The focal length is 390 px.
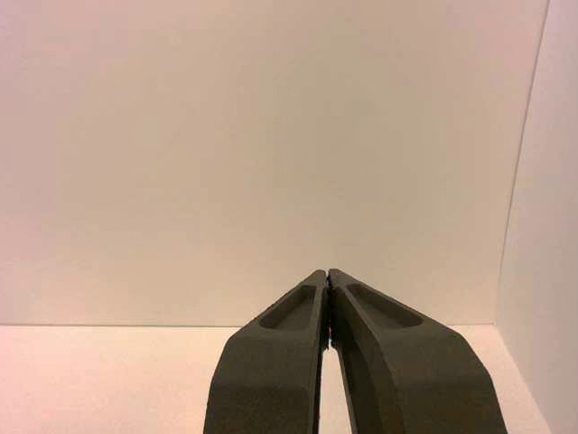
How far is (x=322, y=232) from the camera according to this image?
57.3cm

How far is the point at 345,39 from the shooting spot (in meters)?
0.472

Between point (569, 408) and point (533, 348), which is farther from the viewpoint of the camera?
point (533, 348)

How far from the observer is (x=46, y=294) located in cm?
64.6

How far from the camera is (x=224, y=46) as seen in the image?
484mm

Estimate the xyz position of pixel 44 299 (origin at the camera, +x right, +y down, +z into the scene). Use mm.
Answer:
(-402, 137, 651)

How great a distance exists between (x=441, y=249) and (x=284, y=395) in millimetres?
556

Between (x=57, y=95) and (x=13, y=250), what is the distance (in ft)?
0.866

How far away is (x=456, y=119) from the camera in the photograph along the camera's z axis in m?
0.500

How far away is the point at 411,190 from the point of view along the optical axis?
54.1 cm

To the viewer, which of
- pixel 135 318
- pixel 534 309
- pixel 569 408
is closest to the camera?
pixel 569 408

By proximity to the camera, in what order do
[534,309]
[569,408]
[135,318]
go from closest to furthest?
[569,408] < [534,309] < [135,318]

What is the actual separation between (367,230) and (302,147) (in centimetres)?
15.6

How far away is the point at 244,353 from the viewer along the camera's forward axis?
0.076 m

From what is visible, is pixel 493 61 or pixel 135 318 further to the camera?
pixel 135 318

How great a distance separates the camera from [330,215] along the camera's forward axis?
56.2 cm

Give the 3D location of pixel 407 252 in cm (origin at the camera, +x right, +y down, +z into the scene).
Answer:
(18.2, 5.4, 57.9)

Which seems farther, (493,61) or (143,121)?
(143,121)

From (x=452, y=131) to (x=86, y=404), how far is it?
0.637m

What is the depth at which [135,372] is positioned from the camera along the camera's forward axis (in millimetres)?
593

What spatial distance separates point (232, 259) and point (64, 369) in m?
0.310

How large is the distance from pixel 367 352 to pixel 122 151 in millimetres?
534

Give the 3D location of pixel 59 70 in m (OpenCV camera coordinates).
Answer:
(-0.297, -0.190, 0.508)
